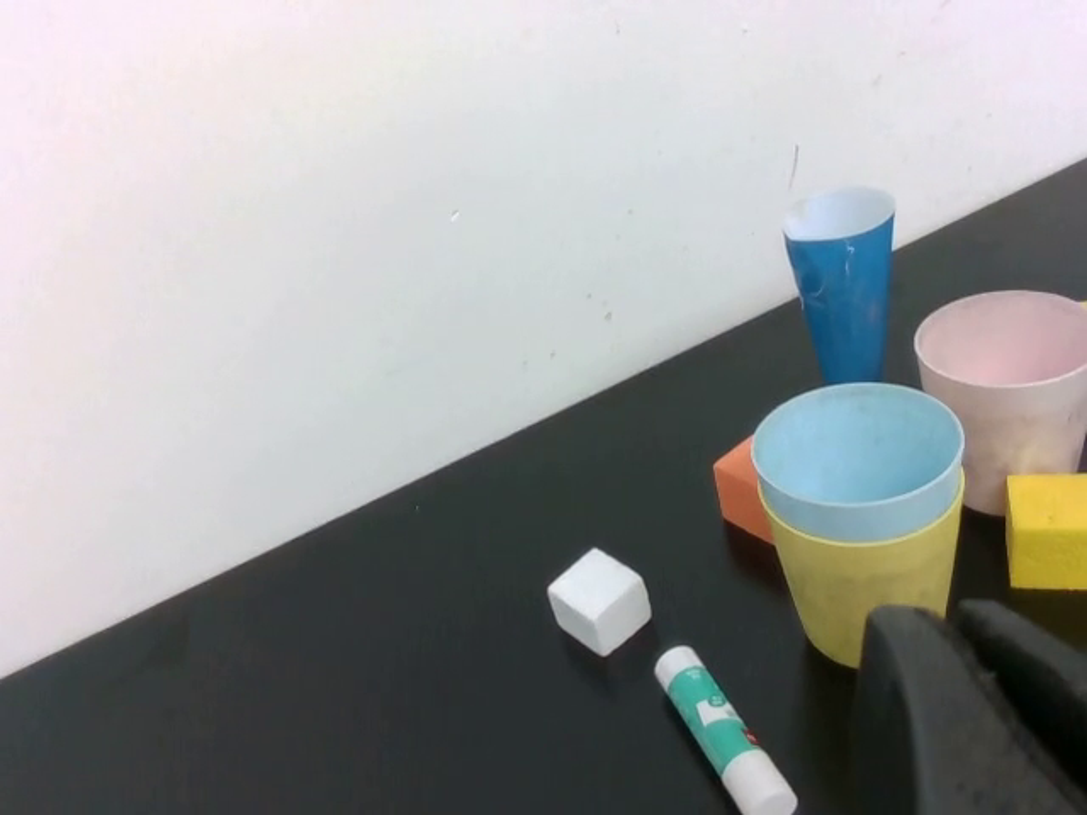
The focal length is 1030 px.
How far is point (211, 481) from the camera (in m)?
0.62
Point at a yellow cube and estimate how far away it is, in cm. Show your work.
Location: (1047, 505)
Edge pixels: (1046, 474), (1046, 588)
Span in the image = 588 - 474 = 114 px
Real span: about 5.2 cm
Depth = focal length * real span / span in the image = 1030 * 5.2 / 114 = 47.0 cm
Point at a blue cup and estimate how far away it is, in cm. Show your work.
Location: (839, 230)
Edge pixels: (797, 282), (887, 287)
Span in the image = sqrt((887 - 797)^2 + (287 - 282)^2) = 90 px
Real span: about 4.5 cm
Depth = focal length * real span / span in the image = 1030 * 4.5 / 90 = 51.5 cm
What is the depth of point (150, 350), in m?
0.57
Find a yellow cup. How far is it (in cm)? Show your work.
Location: (839, 581)
Edge pixels: (790, 586), (953, 563)
Span in the image = sqrt((953 - 790)^2 + (586 - 563)^2) = 165 px
Real span: about 6.8 cm
Depth = focal length * real span / span in the image = 1030 * 6.8 / 165 = 42.4 cm
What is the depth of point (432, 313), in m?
0.64
